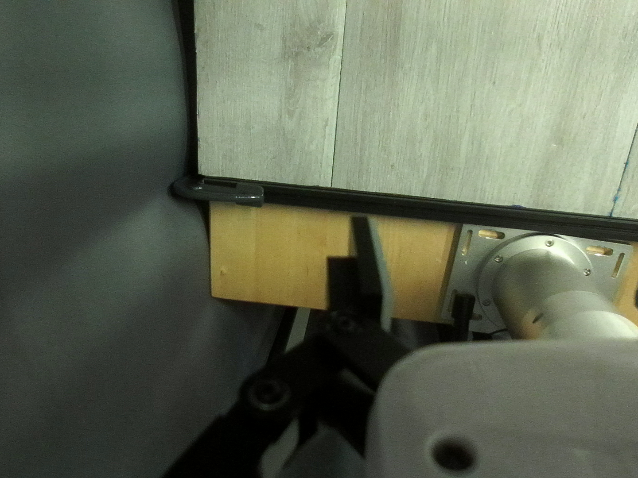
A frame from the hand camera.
Estimate the camera's range to the spot at (508, 185). Answer in a sentence.
Relative to the camera, the spot at (508, 185) sits at a depth of 522 mm.
Which one's nearer, the spot at (452, 439) or the spot at (268, 403)? Answer in a sentence.
Comparing the spot at (452, 439) and the spot at (268, 403), the smaller distance from the camera belongs to the spot at (452, 439).
Quick one: depth of the spot at (113, 455)? Answer in a sentence.
The distance from the camera to the spot at (113, 455) comes out to 403 mm.
How much larger is the depth of the spot at (214, 379) than that of the spot at (123, 128)? Answer in a sentence.
In this image, the spot at (214, 379) is behind the spot at (123, 128) by roughly 177 mm.
dist the spot at (508, 185) to the spot at (268, 403)? Answer in a sentence.
A string stretched from the spot at (508, 185) to the spot at (268, 403) would measure 488 mm.
